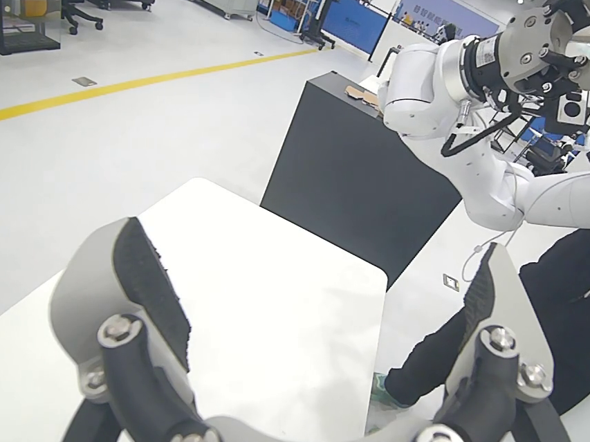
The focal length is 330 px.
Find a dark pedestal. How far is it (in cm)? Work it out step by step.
Location: (345, 179)
Edge pixels: (287, 131), (437, 228)
Apparent size = sqrt((437 - 287)^2 + (228 - 131)^2) = 179 px
Real size: about 71.1 cm
Distance from the camera = focal length * real size / apparent size = 330 * 71.1 / 179 = 131.1 cm
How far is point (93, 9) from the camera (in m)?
3.314
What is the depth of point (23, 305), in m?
0.487
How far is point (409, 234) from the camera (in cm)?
137.1
